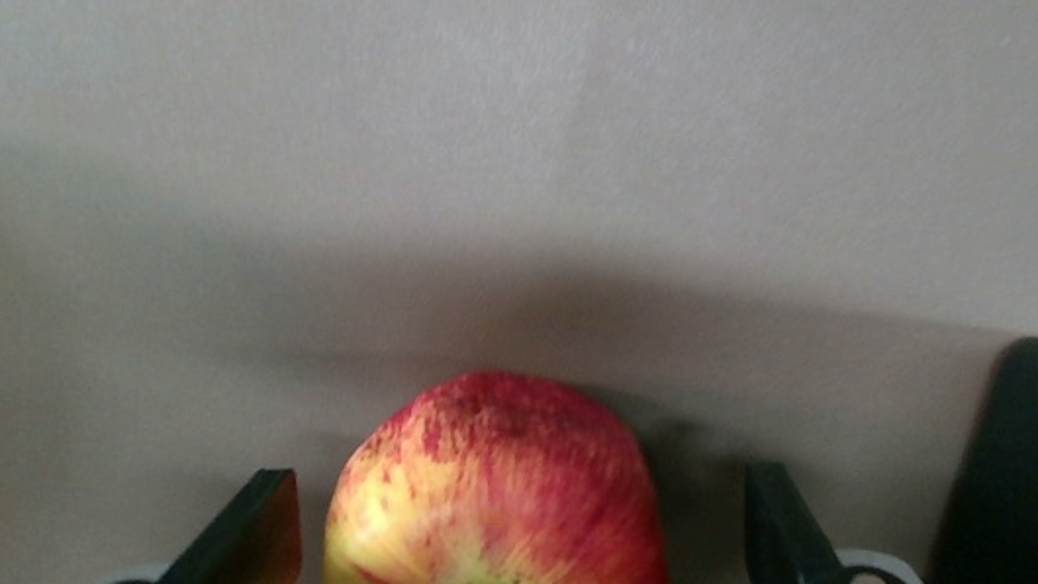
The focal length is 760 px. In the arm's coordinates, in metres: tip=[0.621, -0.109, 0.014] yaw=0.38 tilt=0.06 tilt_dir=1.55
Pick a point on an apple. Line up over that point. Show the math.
Apple: pixel (492, 530)
Where the gripper would land: (526, 483)
Error right in the image ≈ -0.004 m
Error up in the image ≈ 0.006 m (measured in the arm's xy plane; from this camera angle, the point appears below the landing spot)
Image right, in the arm's axes = (cos(yaw), sin(yaw)) = (cos(0.38), sin(0.38)) = (0.929, 0.371)
Image up, in the arm's axes = (-sin(yaw), cos(yaw)) = (-0.371, 0.929)
Move = error right × image right + error up × image up = -0.004 × (0.929, 0.371) + 0.006 × (-0.371, 0.929) = (-0.006, 0.004) m
New position = tip + move = (0.621, -0.109) + (-0.006, 0.004) = (0.615, -0.105) m
Length of the move = √((-0.006)² + 0.004²) = 0.007 m
Lined up before moving (within 0.02 m)? 0.007 < 0.02, so yes
